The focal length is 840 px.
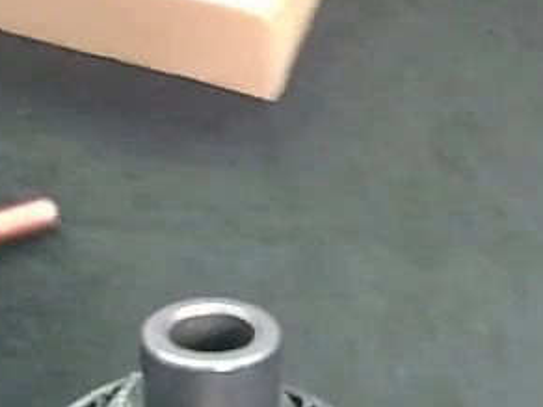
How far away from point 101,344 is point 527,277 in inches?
4.63

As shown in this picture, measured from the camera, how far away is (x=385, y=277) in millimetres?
231

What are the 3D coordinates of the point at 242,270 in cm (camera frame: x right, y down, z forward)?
(-0.8, 1.9, 23.3)

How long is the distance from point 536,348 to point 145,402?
136 mm

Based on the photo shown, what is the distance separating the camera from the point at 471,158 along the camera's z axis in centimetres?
24.7

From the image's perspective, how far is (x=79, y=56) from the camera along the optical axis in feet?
0.882

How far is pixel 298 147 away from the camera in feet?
0.823

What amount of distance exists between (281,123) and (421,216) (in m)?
0.051

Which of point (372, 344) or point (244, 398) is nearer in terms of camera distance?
point (244, 398)

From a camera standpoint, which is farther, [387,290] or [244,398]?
[387,290]

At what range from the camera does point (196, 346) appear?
0.411ft

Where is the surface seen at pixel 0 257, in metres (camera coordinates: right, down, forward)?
(-0.077, 0.015, 0.238)

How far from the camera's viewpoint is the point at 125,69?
10.49 inches

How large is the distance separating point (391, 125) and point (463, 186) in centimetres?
2.9

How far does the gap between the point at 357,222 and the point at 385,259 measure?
1.4 centimetres

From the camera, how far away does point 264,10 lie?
0.229 meters

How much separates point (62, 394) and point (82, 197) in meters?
0.059

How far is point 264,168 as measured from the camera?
9.78 inches

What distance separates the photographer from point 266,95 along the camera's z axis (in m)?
0.257

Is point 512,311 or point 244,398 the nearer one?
point 244,398

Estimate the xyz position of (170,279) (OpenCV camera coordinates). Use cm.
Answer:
(-2.8, 2.1, 23.3)
